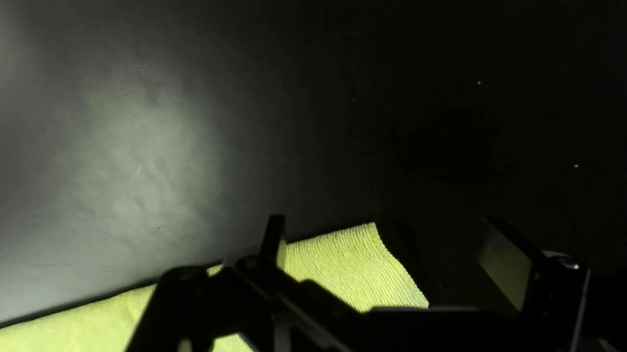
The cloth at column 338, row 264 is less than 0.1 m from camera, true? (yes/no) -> no
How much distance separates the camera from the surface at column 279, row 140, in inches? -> 8.4 in
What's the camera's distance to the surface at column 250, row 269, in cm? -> 11.1 cm
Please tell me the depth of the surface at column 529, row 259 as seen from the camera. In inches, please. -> 4.9 in
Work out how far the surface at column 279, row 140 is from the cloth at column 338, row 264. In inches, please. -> 3.3 in
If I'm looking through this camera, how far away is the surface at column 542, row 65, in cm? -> 17.6 cm
